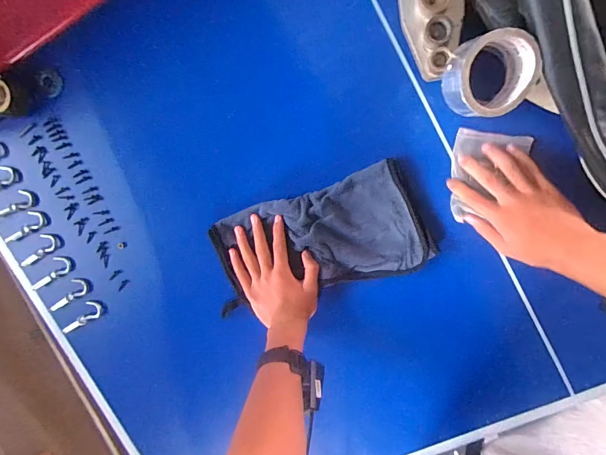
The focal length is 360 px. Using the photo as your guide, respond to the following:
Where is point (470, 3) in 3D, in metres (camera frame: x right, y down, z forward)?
(0.207, -0.277, 0.441)

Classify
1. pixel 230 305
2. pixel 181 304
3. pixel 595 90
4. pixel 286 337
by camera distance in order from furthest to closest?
1. pixel 181 304
2. pixel 230 305
3. pixel 286 337
4. pixel 595 90

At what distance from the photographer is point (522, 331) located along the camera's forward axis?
21.46 inches

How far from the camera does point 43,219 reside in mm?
612

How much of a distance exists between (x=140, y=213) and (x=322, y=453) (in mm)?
510

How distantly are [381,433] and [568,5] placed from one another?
645 mm

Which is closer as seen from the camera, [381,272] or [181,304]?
[381,272]

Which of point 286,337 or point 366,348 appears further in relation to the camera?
point 366,348

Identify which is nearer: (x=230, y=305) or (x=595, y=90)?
(x=595, y=90)

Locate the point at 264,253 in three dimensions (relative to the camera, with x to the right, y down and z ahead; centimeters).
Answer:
(-5.9, 4.0, 55.6)

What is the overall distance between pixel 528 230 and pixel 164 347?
65.6 centimetres

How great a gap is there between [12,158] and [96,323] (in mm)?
314

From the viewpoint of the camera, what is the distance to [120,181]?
58.1cm

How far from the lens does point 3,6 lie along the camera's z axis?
477mm

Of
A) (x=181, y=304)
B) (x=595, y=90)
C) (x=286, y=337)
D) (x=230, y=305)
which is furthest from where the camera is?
(x=181, y=304)

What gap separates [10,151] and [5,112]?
0.247ft

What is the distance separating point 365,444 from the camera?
0.611m

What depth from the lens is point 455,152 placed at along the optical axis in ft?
1.666

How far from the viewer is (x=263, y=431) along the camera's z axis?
0.380 metres

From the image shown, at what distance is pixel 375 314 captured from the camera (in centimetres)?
58.3

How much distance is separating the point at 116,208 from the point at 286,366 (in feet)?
1.273

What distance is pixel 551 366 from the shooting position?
0.540 m

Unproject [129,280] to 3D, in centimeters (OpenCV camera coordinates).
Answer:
(-30.8, 9.4, 63.2)
